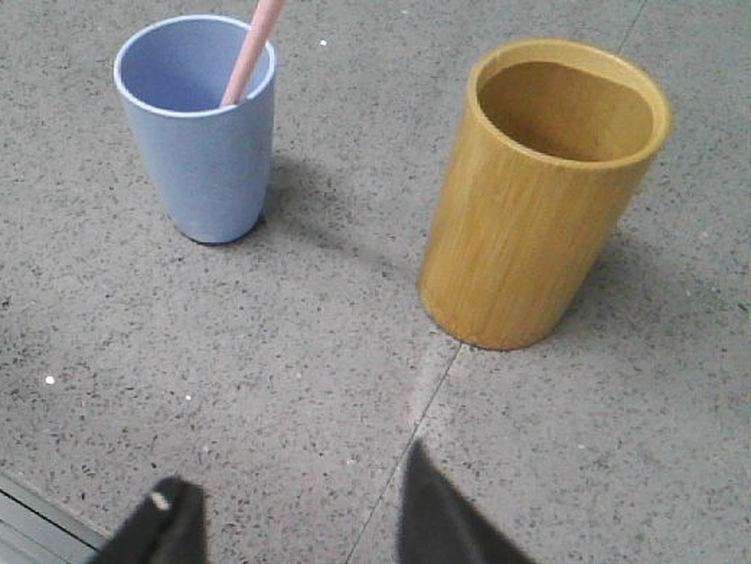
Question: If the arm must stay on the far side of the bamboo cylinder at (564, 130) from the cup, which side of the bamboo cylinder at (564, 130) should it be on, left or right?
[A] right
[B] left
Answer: A

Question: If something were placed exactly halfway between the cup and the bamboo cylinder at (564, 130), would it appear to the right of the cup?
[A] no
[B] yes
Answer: B

